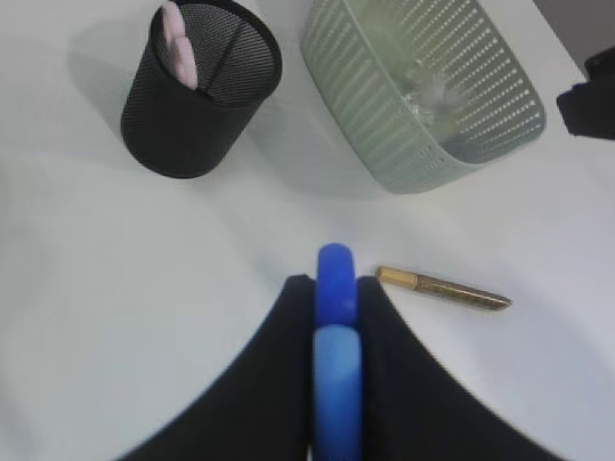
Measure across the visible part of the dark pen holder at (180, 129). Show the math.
Real span ≈ 12.6 cm
Edges: (175, 177), (231, 2)
Span in the image = √((231 - 175)² + (177 - 2)²) = 184 px
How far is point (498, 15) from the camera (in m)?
0.699
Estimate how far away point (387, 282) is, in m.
0.443
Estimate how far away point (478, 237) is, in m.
0.514
